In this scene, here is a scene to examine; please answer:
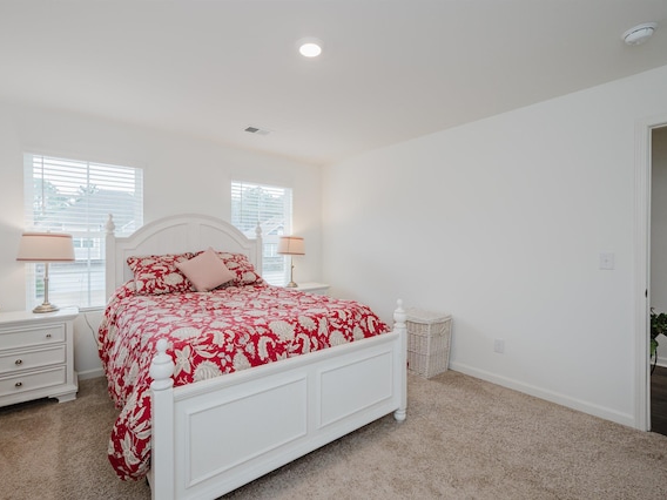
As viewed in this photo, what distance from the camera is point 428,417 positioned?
2468 mm

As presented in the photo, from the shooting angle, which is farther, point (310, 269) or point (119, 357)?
point (310, 269)

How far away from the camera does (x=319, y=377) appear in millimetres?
1950

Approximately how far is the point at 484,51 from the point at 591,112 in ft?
3.59

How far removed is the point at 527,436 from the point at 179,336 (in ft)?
7.15

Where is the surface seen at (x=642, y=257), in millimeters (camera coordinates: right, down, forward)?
(2013, 50, 2349)

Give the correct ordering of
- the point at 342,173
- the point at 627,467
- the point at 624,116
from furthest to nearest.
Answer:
the point at 342,173
the point at 624,116
the point at 627,467

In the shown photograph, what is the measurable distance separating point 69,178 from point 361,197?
2.96m

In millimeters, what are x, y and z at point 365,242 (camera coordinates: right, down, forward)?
(387, -91, 4270)

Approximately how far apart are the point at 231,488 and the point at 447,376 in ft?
7.32

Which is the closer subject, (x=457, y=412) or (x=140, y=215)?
(x=457, y=412)

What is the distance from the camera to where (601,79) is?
243cm

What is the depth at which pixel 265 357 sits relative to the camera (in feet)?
5.86

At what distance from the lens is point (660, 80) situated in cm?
229

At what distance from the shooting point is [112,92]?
2.58 m

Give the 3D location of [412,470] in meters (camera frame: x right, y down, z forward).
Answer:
(0.42, 1.17, 1.89)

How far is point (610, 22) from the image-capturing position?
1833 millimetres

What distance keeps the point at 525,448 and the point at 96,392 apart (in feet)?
10.2

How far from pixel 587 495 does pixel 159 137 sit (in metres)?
4.16

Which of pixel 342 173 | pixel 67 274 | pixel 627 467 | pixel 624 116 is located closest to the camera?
pixel 627 467

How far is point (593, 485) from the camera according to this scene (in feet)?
5.90

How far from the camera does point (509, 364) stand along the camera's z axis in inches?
119

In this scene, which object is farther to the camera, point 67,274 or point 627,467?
point 67,274
